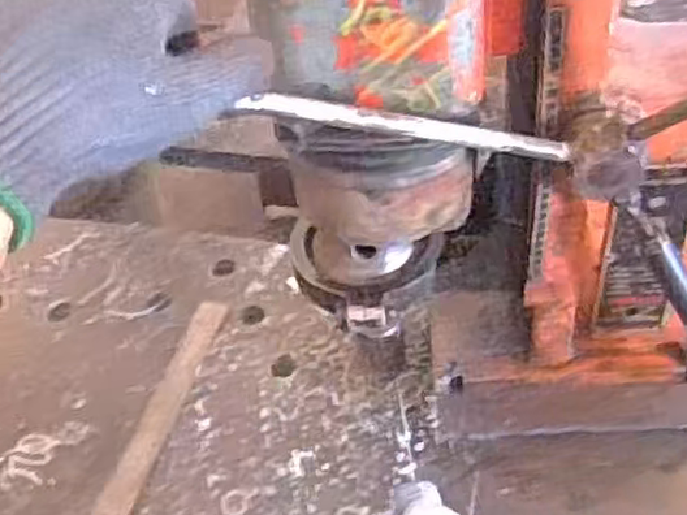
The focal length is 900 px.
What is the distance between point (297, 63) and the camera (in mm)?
518

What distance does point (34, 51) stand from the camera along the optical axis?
0.314 m

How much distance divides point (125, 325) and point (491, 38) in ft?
1.715

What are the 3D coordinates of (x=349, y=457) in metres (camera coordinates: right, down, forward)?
(0.007, 0.175, 0.817)

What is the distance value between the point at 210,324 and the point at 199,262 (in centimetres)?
10.3

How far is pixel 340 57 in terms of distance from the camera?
0.515 m

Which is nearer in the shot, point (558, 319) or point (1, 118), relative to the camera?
point (1, 118)

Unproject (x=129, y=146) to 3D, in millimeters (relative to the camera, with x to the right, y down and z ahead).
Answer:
(-76, -41, 335)

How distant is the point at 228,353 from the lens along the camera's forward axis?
35.49 inches

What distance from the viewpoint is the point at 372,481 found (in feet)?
2.629

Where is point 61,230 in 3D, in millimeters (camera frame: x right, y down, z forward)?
(-299, -31, 1015)

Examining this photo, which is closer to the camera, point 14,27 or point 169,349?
point 14,27

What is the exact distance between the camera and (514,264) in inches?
26.90

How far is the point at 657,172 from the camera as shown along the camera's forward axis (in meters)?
0.606

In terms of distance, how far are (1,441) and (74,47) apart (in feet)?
2.119

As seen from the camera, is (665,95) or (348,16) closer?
(348,16)

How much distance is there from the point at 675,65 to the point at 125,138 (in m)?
0.405

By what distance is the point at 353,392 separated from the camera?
85.5 centimetres

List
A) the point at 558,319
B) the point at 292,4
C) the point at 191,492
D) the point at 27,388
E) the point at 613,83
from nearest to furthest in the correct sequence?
the point at 292,4 → the point at 613,83 → the point at 558,319 → the point at 191,492 → the point at 27,388

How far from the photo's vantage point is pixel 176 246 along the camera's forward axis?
1017mm

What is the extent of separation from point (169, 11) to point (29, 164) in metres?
0.090

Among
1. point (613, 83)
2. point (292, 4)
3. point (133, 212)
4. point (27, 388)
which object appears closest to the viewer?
point (292, 4)

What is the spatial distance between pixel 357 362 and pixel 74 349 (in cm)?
27.5
